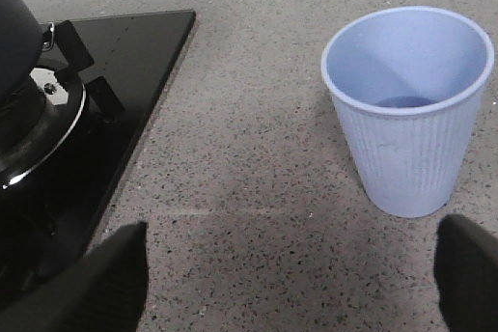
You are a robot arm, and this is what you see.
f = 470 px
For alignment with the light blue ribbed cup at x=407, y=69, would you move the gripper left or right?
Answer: Right, that's it.
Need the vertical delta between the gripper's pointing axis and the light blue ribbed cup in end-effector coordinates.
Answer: Approximately 4 mm up.
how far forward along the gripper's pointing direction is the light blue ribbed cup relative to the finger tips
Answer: 172 mm from the fingertips.
